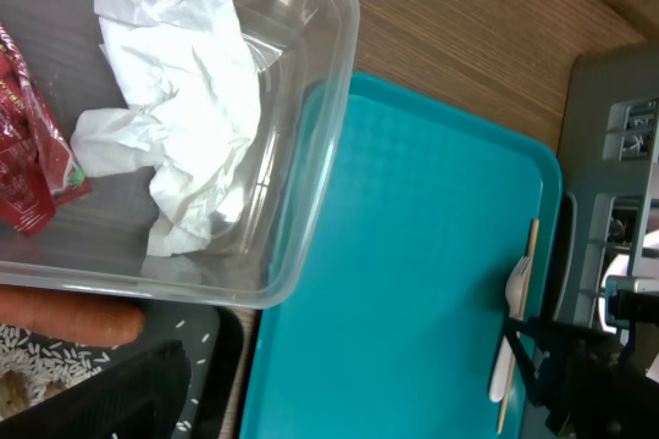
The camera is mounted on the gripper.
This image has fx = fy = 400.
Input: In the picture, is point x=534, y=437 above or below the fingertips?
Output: below
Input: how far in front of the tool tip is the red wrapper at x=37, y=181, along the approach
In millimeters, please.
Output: 131 millimeters
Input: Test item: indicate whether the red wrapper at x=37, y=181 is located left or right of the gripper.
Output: left
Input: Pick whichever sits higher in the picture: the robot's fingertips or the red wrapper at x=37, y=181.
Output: the red wrapper at x=37, y=181
